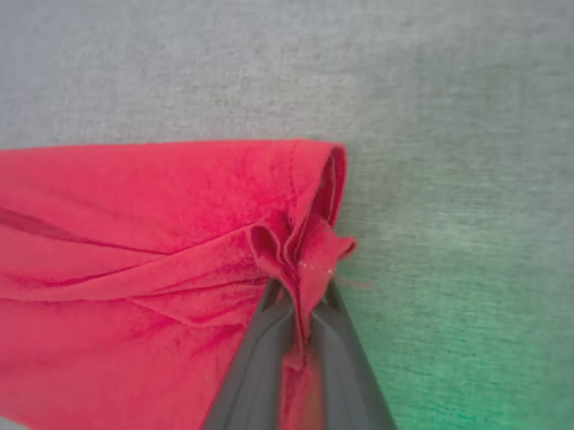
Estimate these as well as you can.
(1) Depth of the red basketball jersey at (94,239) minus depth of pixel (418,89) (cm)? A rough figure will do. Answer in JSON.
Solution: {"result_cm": 3}
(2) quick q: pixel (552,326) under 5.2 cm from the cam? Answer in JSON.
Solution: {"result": false}
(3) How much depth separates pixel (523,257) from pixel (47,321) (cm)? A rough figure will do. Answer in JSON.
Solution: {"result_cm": 5}
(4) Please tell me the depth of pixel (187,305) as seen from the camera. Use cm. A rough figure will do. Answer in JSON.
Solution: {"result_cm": 11}
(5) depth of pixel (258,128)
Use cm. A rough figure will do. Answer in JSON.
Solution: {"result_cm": 11}
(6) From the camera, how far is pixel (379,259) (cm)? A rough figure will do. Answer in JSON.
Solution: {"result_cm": 9}
